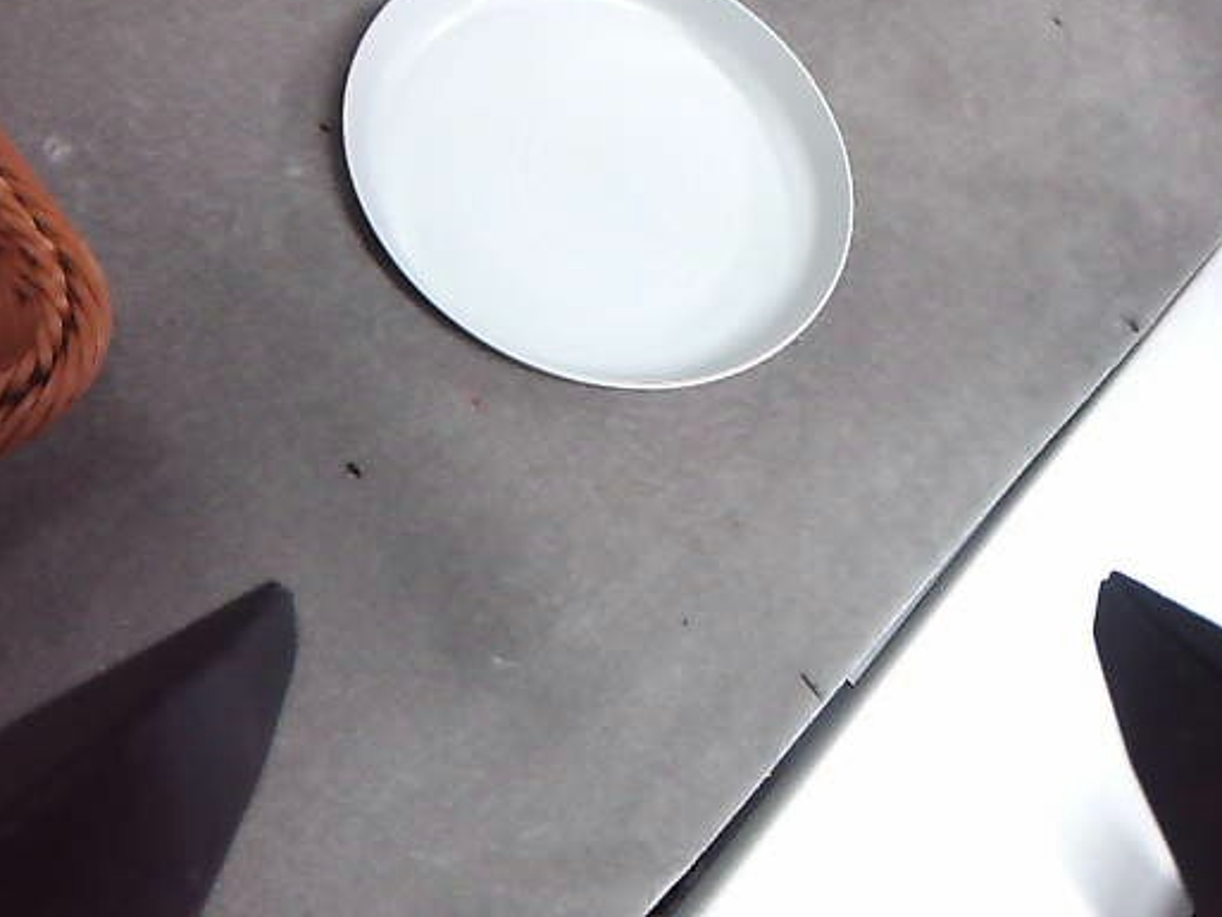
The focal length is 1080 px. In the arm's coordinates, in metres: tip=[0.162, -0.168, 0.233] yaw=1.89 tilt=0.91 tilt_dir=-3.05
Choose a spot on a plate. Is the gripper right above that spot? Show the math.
Plate: pixel (599, 158)
Where the gripper would land: (487, 821)
Offset right in the picture: about 0.017 m
Offset up in the picture: about 0.224 m
Picture right, in the arm's axes = (cos(yaw), sin(yaw)) = (cos(1.89), sin(1.89)) = (-0.314, 0.949)
Picture up, in the arm's axes = (-sin(yaw), cos(yaw)) = (-0.949, -0.314)
Move = offset right * picture right + offset up * picture up = 0.017 * (-0.314, 0.949) + 0.224 * (-0.949, -0.314) = (-0.218, -0.054) m
Target = tip + move = (0.162, -0.168) + (-0.218, -0.054) = (-0.056, -0.222) m
Length of the move = sqrt((-0.218)^2 + (-0.054)^2) = 0.225 m
Lined up (within 0.02 m)? 0.225 >= 0.02, so no
